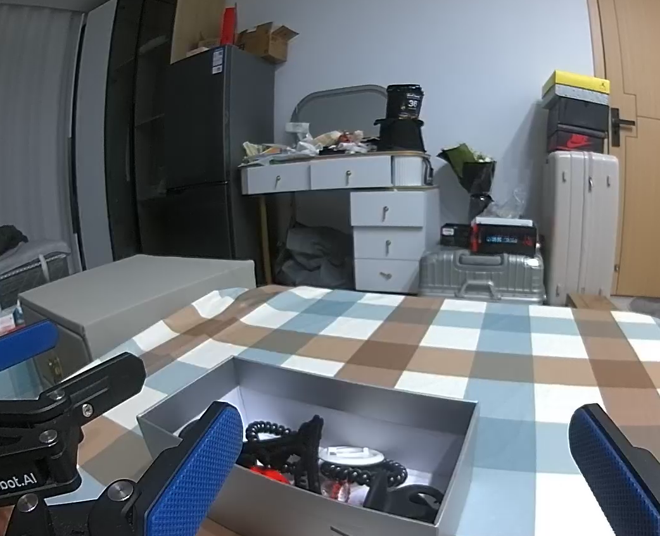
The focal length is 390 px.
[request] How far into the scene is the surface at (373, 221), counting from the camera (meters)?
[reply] 1.74
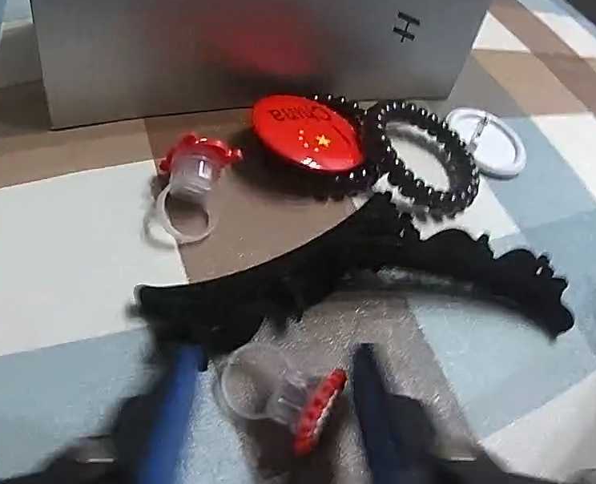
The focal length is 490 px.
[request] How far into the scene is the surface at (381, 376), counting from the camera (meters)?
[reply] 0.11
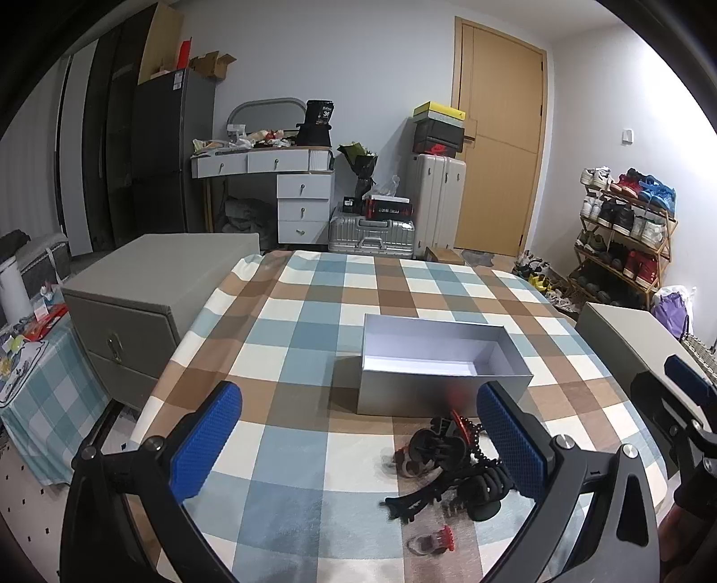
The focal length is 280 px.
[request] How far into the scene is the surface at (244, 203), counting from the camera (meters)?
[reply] 1.80
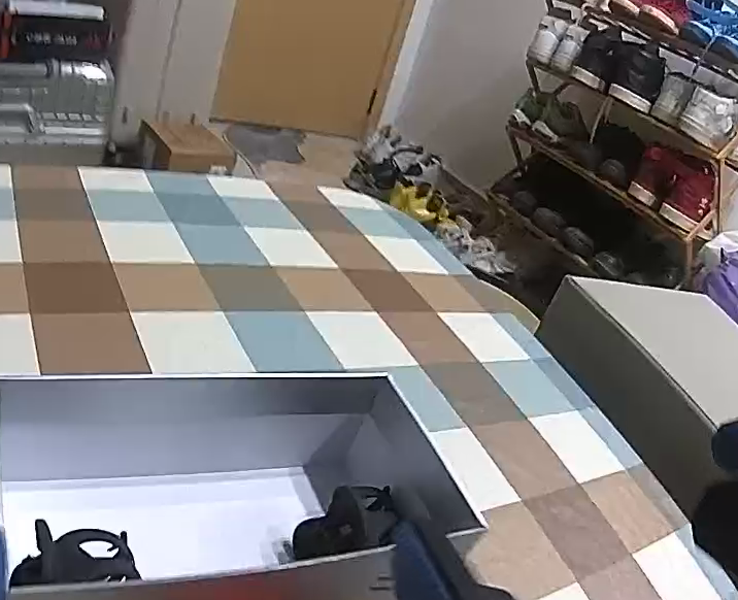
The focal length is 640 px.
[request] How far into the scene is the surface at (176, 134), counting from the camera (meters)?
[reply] 1.51
